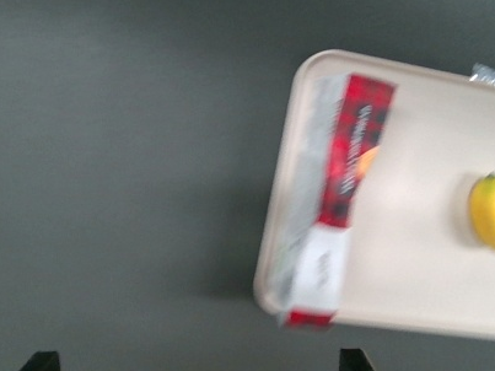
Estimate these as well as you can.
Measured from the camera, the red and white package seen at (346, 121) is 36cm away.
